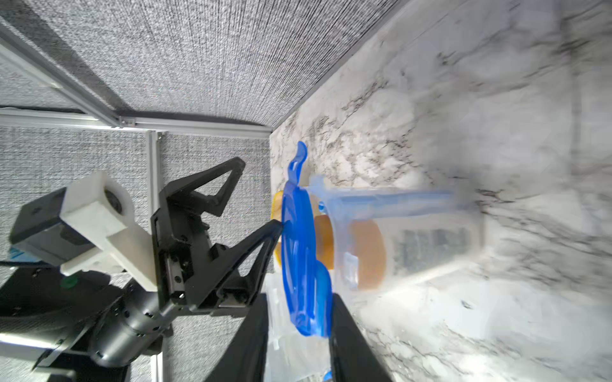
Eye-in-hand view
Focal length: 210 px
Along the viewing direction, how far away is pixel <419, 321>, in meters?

Approx. 0.228 m.

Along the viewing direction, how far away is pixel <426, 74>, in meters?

Approx. 0.212 m.

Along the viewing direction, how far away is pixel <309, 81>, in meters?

Approx. 0.476 m.

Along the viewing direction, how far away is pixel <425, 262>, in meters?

Approx. 0.150 m.

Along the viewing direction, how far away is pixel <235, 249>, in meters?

Approx. 0.162 m.

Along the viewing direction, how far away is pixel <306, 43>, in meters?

Approx. 0.359 m.

